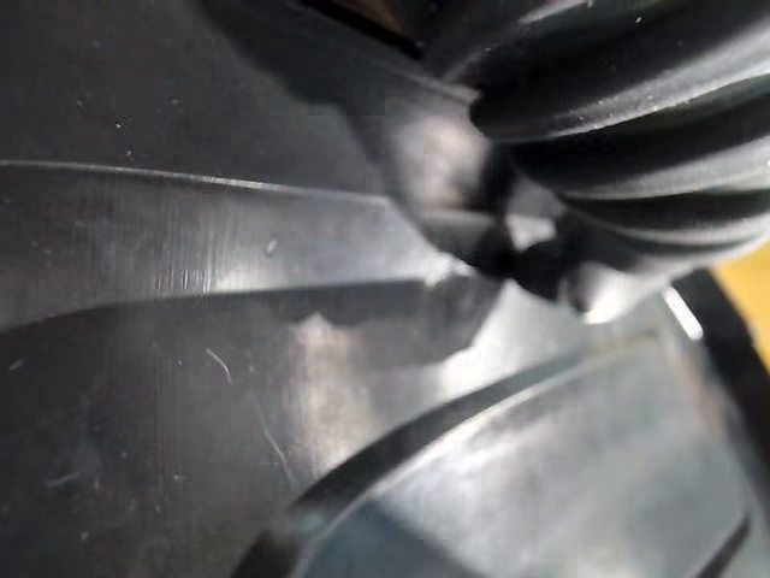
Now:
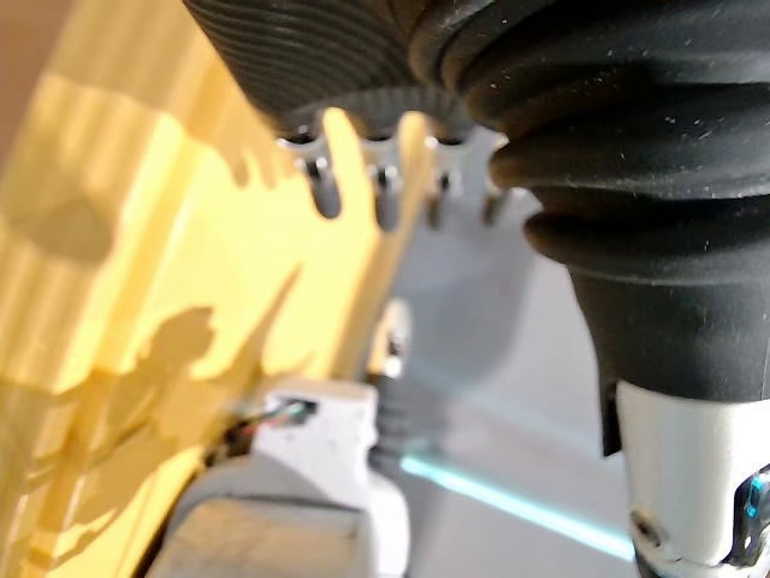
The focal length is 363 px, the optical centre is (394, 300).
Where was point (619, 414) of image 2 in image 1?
on the gripper
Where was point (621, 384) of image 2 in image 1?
on the gripper
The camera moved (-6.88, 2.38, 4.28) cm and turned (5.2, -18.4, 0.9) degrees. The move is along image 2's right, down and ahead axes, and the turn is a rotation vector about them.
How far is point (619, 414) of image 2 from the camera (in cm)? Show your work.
Match in image 1: it moves with the camera, so can't triangulate
Estimated depth ≈ 6.0 cm
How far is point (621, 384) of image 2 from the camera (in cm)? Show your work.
Match in image 1: it moves with the camera, so can't triangulate
Estimated depth ≈ 5.6 cm
